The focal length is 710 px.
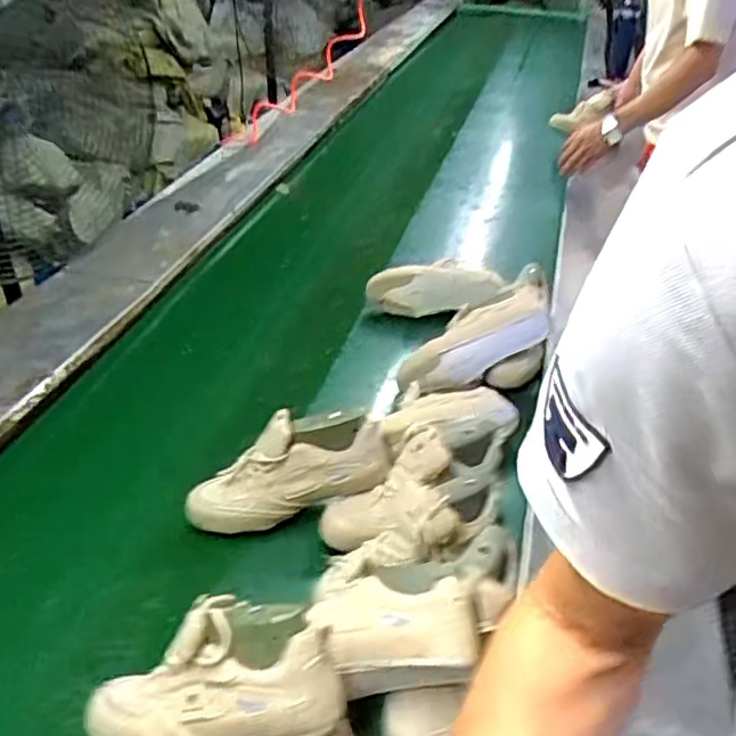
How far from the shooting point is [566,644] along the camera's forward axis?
16.24 inches

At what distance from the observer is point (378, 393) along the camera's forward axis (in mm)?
1257

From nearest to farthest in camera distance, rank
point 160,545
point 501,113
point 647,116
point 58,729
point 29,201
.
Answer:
1. point 58,729
2. point 160,545
3. point 647,116
4. point 29,201
5. point 501,113

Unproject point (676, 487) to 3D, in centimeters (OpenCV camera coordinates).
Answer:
(11.5, 4.5, 26.5)

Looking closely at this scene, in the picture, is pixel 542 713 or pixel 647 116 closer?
pixel 542 713

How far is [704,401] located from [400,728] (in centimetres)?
61.6

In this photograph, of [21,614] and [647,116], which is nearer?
[21,614]

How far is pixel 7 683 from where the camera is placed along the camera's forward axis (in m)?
0.775

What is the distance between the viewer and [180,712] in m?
0.656

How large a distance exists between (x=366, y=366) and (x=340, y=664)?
0.683m

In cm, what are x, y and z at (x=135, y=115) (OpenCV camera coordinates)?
(-86.3, -93.5, 262.9)

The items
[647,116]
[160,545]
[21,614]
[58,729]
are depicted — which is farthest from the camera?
[647,116]

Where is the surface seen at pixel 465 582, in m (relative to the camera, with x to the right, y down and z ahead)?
(0.102, 0.225, 0.744)

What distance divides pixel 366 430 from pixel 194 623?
1.141 ft

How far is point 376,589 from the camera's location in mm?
742

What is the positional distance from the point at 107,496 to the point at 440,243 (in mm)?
994

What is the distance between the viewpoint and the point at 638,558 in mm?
312

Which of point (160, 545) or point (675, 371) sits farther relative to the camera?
point (160, 545)

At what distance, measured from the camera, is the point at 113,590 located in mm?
899

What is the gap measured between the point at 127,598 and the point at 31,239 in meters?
1.874

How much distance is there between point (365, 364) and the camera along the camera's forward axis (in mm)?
1324

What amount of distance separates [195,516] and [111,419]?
29.4 centimetres

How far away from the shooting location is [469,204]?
178.0 cm
